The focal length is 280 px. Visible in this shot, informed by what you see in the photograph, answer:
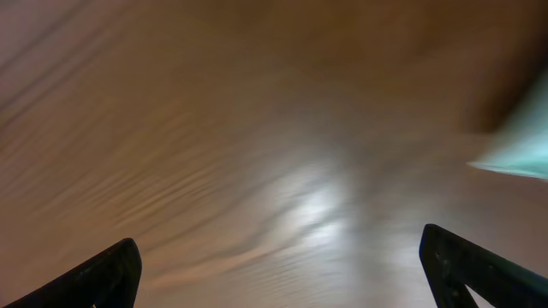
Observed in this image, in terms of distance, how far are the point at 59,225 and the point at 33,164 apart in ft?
0.212

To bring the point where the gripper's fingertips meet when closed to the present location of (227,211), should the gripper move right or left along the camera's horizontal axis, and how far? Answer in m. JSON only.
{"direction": "left", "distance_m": 0.033}

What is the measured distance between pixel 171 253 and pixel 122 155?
9.7cm

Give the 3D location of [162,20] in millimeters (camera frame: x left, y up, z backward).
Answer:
(65, 80, -165)

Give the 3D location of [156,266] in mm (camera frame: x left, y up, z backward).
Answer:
(107, -106, -256)

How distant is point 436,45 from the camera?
0.461 feet

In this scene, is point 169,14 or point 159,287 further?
point 159,287

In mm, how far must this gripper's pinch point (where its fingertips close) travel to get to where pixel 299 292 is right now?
158

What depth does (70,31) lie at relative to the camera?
181mm

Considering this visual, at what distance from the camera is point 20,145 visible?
232mm

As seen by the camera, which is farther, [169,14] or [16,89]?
[16,89]

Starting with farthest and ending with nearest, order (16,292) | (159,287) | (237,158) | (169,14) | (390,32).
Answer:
(16,292) → (159,287) → (237,158) → (169,14) → (390,32)

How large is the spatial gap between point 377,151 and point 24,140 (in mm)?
277

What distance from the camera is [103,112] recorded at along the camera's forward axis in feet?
0.658

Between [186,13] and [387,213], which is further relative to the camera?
[387,213]

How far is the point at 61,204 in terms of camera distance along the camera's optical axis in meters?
0.251

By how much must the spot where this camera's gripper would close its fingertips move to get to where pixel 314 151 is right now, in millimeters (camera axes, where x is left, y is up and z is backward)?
(-28, 36, -82)

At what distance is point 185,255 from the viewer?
0.241 m

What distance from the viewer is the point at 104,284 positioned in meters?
0.076

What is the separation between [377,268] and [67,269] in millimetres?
308

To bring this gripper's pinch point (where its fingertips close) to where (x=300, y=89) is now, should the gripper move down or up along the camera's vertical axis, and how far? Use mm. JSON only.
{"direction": "up", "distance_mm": 72}

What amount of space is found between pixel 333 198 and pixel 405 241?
0.191 ft

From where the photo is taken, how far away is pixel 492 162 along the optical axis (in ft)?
0.512

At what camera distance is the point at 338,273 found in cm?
21.2

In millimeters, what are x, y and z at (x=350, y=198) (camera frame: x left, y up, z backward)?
(-53, -31, -185)

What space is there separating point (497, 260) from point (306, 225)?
139mm

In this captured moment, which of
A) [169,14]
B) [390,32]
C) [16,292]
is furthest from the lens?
[16,292]
